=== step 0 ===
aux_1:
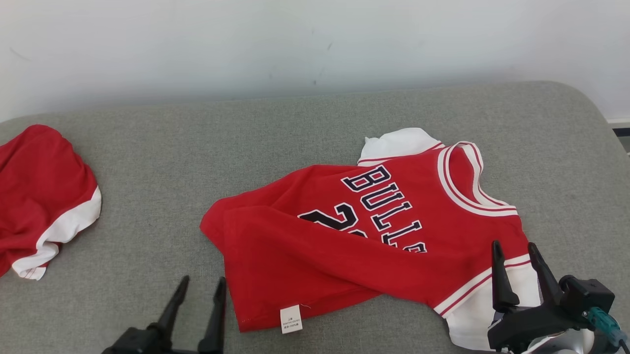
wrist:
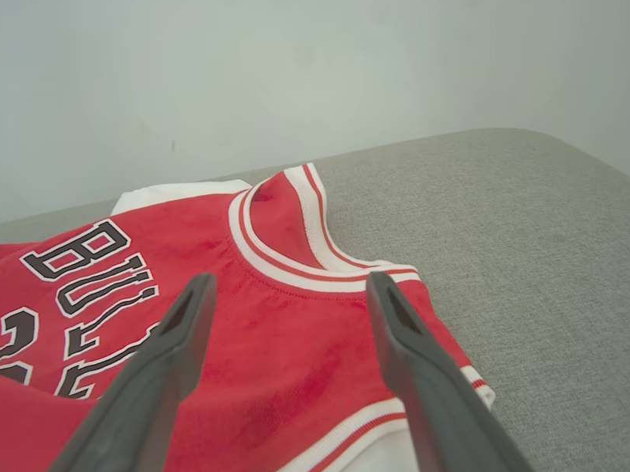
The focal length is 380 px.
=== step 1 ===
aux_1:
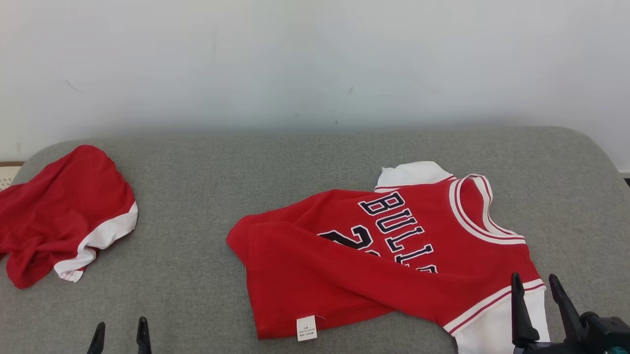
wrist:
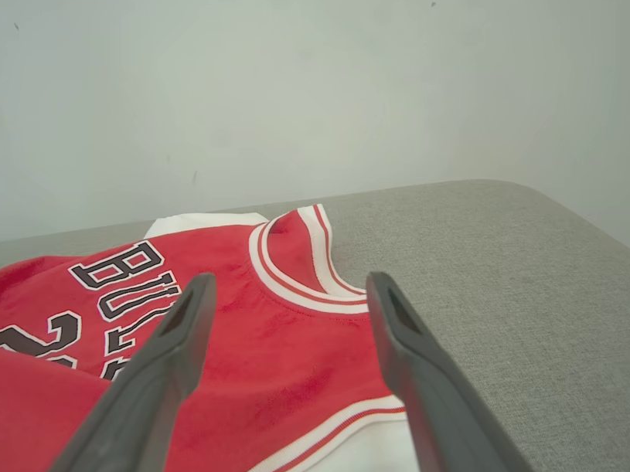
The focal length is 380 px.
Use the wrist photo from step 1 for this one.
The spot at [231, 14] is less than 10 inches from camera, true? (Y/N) N
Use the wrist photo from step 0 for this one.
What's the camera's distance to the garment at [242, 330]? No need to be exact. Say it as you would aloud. eight inches
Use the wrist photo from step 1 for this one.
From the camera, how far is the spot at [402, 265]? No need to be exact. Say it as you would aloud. twelve inches
